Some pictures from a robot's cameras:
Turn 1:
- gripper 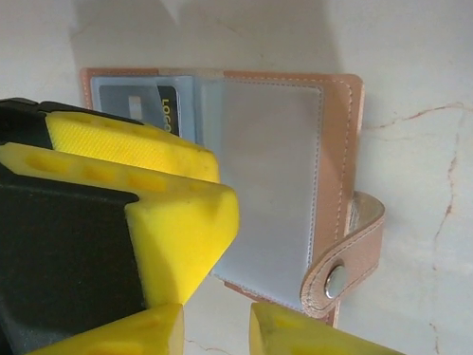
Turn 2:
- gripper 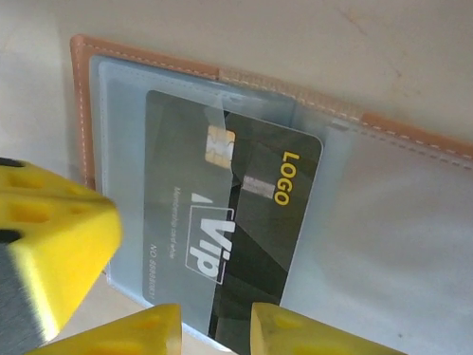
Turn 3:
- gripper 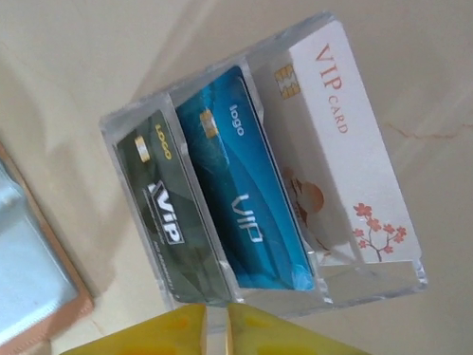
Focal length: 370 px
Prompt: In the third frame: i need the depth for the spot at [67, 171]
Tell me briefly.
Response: Roughly 0.205 m from the viewpoint.

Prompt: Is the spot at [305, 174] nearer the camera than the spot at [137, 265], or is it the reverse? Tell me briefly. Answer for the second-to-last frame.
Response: Should be the spot at [305, 174].

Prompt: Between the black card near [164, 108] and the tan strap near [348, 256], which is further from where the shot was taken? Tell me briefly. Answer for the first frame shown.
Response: The black card is more distant.

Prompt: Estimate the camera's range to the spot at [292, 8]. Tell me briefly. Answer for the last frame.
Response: It's about 0.191 m away.

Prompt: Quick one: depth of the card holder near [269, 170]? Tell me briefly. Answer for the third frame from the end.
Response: 0.164 m.

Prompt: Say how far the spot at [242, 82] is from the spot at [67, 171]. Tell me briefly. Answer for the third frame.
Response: Around 0.122 m.

